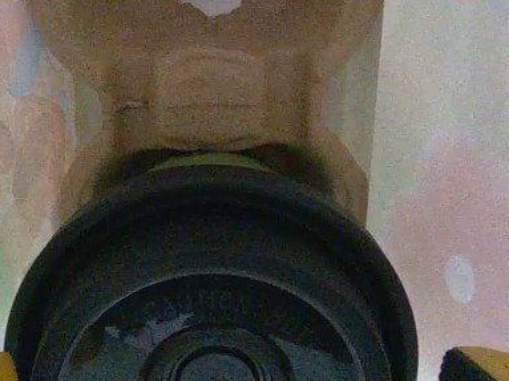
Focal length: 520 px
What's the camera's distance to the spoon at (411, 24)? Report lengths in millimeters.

Not found

Point to a takeout coffee, then give the depth in millimeters.

(211, 260), 85 millimeters

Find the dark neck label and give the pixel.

No dark neck label visible

